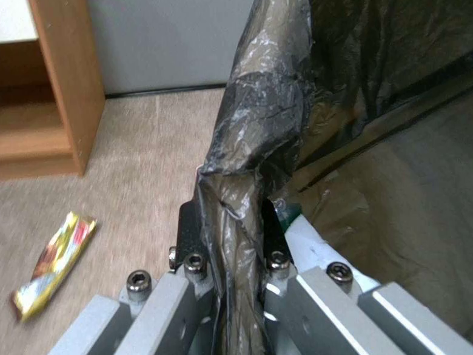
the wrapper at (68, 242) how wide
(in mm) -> 54 mm.
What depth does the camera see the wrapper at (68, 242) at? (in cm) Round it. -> 54 cm.
